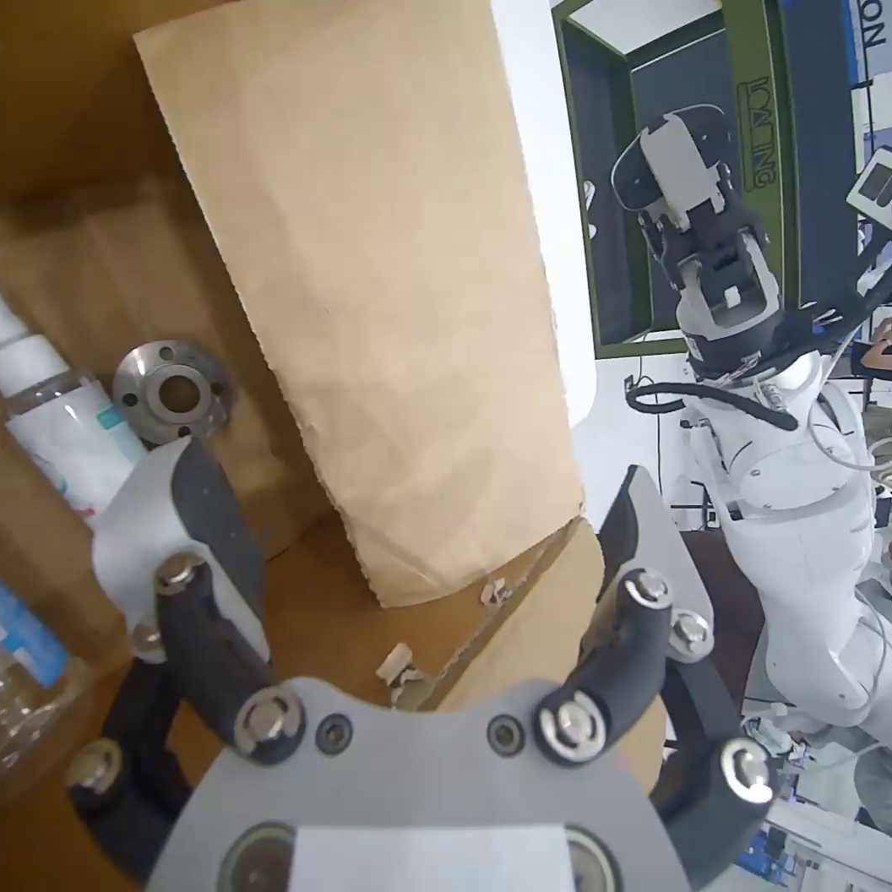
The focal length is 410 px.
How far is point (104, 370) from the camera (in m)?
0.196
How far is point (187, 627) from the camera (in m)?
0.066
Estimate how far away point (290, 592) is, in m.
0.232
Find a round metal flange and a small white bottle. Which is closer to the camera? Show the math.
Round metal flange: pixel (170, 388), depth ≈ 21.4 cm
Small white bottle: pixel (61, 416), depth ≈ 16.1 cm
Compare the depths: 16.1 < 21.4
Answer: small white bottle
